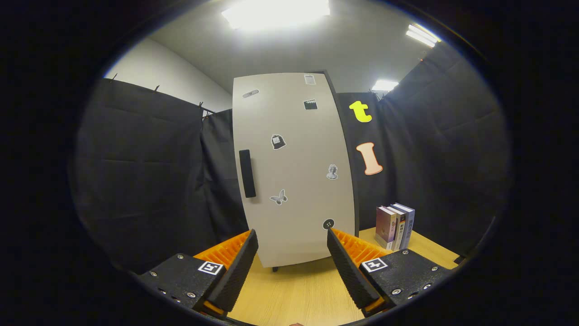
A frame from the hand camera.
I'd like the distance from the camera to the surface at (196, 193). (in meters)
0.929

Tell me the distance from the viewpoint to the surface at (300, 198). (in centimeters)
32.6

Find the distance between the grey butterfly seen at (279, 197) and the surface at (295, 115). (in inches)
8.8

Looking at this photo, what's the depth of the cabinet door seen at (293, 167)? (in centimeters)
33.0

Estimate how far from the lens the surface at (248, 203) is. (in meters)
0.311

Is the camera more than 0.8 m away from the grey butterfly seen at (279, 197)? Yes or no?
no

